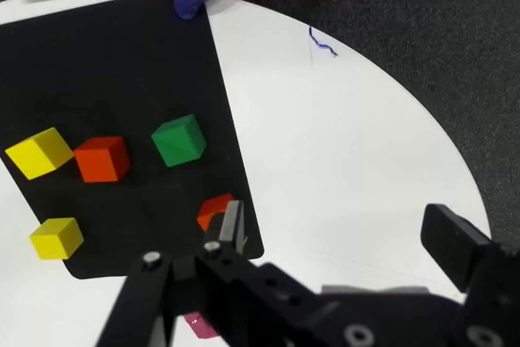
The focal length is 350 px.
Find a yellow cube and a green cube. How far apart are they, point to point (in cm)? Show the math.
Yellow cube: at (39, 153), depth ≈ 46.5 cm
Green cube: at (179, 141), depth ≈ 44.6 cm
Offset across the image ≈ 18.9 cm
Depth offset = 46.5 − 44.6 = 1.9 cm
Total distance = √(offset across the image² + depth offset²) = √(18.9² + 1.9²) = 19.0 cm
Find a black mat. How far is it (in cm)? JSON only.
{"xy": [123, 96], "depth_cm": 47.7}
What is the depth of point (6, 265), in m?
0.629
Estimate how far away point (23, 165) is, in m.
0.473
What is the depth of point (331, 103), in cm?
47.7
